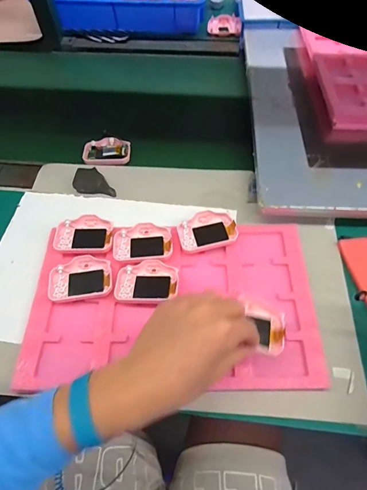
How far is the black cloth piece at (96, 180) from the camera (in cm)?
55.0
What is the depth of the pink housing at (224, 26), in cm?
82.8
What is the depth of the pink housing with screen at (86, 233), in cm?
49.5
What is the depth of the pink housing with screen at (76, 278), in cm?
45.6
